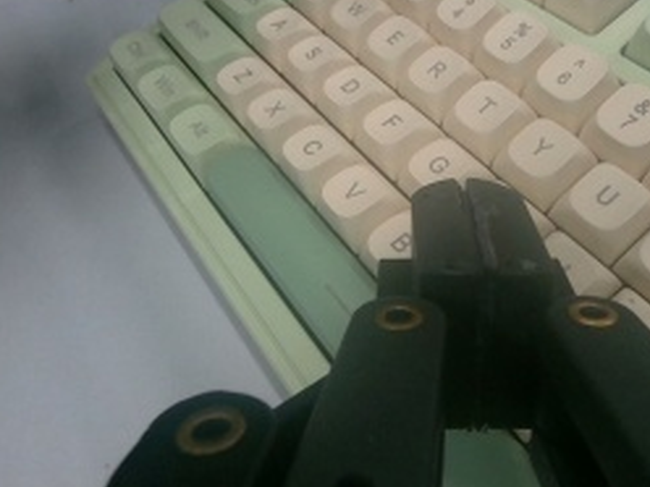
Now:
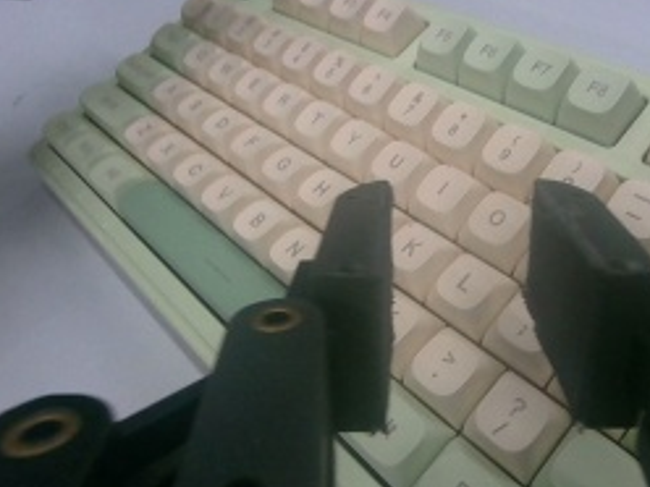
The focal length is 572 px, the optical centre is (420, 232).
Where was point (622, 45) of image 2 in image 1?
out of view
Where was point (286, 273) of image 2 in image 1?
hidden
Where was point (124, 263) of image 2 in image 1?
[207, 256]
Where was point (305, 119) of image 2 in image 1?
[469, 103]
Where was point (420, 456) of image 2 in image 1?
out of view
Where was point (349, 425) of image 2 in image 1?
on the gripper
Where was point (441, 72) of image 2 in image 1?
out of view
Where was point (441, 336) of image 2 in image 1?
out of view
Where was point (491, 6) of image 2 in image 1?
out of view
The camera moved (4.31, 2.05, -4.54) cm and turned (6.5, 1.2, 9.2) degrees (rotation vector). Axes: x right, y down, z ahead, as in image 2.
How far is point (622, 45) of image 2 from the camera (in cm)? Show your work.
Match in image 1: out of view, so can't triangulate
Depth ≈ 21.8 cm
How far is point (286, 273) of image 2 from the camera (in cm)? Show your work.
Match in image 1: hidden, so can't triangulate
Depth ≈ 15.5 cm
